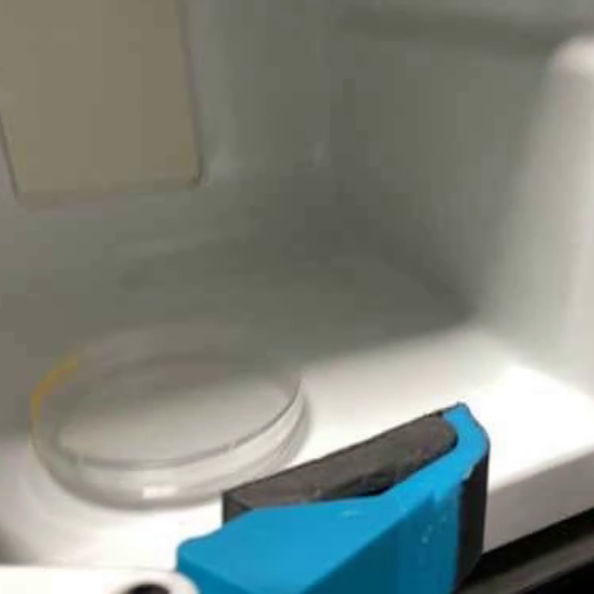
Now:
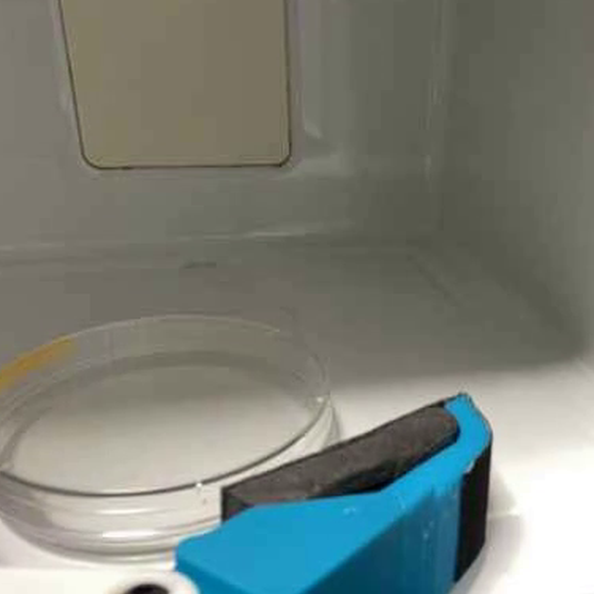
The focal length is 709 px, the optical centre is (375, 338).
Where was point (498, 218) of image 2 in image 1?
[386, 214]
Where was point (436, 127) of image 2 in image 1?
[323, 137]
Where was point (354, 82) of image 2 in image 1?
[250, 106]
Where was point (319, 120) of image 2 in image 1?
[224, 140]
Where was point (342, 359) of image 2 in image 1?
[286, 344]
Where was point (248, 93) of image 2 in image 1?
[160, 123]
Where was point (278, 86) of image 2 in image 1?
[186, 114]
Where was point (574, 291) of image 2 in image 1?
[455, 271]
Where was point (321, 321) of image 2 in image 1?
[259, 315]
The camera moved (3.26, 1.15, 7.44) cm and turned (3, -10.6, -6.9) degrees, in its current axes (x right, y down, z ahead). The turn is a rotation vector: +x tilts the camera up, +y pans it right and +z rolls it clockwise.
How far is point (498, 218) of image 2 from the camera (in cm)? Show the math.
Match in image 1: (386, 214)
Lens distortion: small
Corrected for the turn = (386, 214) rotated by (-3, 10.6, 6.9) degrees = (531, 260)
Shift in y = 260 - 218 = 42 px
Pixels from centre = 260 - 338 = -78 px
Depth = (focal length × move down - pixels from centre × move ahead) / shift = (709 × 1.15 - (-78) × 7.44) / 42 = (815.35 - (-580.32)) / 42 = 1395.67 / 42 = 33.2 cm
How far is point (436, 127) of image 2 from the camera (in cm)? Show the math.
Match in image 1: (323, 137)
Lens distortion: small
Corrected for the turn = (323, 137) rotated by (-3, 10.6, 6.9) degrees = (476, 179)
Shift in y = 179 - 127 = 52 px
Pixels from centre = 179 - 338 = -159 px
Depth = (focal length × move down - pixels from centre × move ahead) / shift = (709 × 1.15 - (-159) × 7.44) / 52 = (815.35 - (-1182.96)) / 52 = 1998.31 / 52 = 38.4 cm
